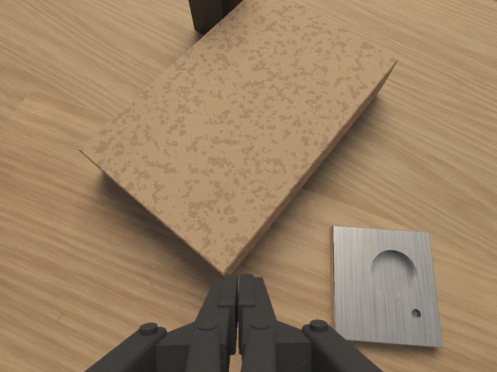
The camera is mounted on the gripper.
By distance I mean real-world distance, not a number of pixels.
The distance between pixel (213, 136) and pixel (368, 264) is 0.125 m.
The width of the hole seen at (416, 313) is 0.005 m.
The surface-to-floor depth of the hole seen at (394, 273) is 0.007 m.
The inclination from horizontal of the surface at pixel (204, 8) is 90°.
